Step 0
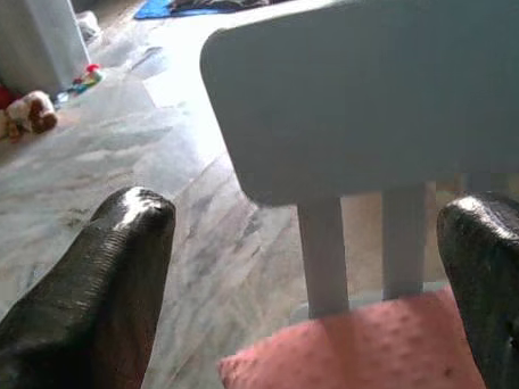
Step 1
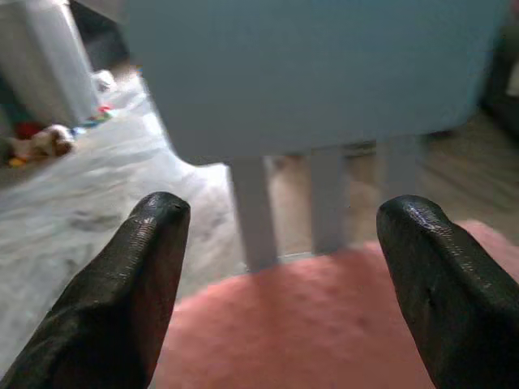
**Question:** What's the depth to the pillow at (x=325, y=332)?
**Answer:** 270 millimeters

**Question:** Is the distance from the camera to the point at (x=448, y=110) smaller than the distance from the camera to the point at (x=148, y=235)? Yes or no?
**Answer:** No

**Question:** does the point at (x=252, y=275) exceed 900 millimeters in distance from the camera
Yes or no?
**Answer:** No

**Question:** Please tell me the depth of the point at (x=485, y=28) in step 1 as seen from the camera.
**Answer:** 299 millimeters

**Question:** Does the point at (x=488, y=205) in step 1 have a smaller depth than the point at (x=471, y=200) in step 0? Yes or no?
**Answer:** No

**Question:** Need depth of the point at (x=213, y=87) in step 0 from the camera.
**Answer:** 384 millimeters

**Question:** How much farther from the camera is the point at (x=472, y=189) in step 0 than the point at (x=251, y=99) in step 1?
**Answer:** 164 millimeters

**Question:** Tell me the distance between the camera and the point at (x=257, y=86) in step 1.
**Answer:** 292 millimeters

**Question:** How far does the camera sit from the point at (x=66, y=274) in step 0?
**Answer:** 69 millimeters

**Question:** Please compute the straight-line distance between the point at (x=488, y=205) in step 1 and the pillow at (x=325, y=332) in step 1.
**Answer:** 755 millimeters

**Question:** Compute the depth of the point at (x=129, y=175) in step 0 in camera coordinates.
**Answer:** 1217 millimeters

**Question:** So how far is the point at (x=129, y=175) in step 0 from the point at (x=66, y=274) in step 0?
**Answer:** 1189 millimeters

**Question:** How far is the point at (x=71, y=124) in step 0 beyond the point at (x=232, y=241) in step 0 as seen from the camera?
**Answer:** 435 millimeters

